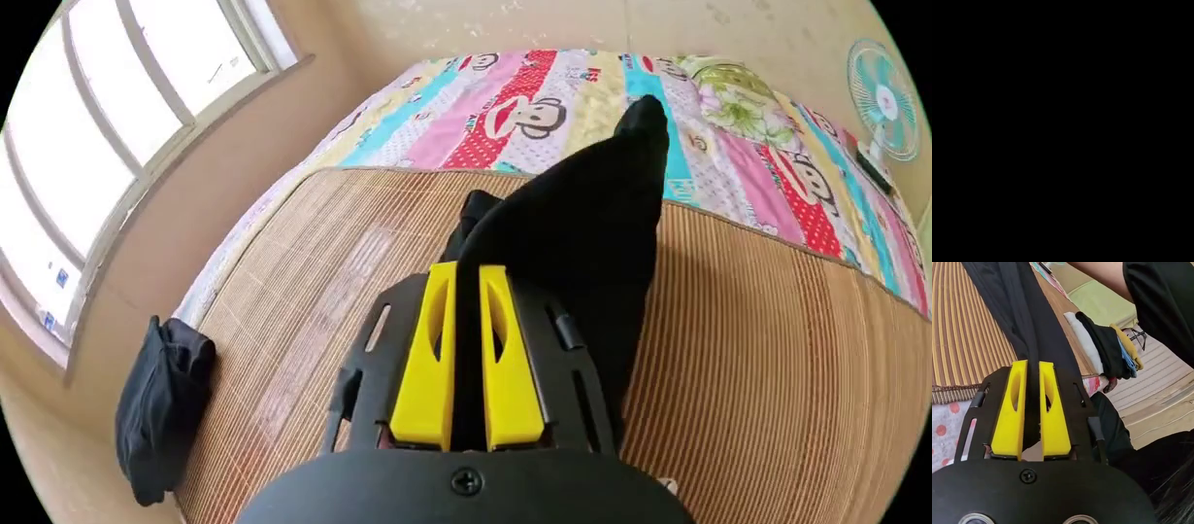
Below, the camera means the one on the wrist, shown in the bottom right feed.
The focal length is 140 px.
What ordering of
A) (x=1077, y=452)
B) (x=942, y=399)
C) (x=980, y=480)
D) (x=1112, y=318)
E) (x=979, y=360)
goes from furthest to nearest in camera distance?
(x=1112, y=318)
(x=979, y=360)
(x=942, y=399)
(x=1077, y=452)
(x=980, y=480)

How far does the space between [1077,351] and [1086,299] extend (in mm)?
2276

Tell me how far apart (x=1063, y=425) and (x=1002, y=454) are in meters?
0.036

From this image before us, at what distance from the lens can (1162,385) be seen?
2.590 metres

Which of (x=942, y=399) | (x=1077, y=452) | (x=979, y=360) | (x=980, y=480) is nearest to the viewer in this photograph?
(x=980, y=480)

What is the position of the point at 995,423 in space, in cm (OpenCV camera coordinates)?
(-3.5, 1.7, 7.1)

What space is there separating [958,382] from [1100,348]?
2.437ft

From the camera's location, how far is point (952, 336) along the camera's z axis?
12.8cm

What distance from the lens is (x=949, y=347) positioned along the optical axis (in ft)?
0.398

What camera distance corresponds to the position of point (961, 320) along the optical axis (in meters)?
0.142

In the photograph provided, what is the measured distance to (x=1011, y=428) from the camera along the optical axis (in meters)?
0.071

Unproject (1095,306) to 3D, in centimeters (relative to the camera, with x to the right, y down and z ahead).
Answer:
(65.6, -152.0, 224.8)

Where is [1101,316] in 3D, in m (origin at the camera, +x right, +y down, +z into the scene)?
(0.727, -1.304, 2.246)

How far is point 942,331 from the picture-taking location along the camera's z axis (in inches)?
4.59

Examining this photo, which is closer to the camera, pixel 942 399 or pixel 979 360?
pixel 942 399

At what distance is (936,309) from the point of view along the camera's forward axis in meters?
0.111

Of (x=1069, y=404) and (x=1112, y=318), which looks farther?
(x=1112, y=318)

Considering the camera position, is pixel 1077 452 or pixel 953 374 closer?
pixel 1077 452

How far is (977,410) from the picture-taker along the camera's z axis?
0.239 feet

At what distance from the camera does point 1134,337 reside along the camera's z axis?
8.081 ft

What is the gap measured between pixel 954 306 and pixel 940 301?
0.075 feet

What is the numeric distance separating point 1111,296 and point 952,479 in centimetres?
288.6

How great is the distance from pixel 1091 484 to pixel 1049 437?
31mm
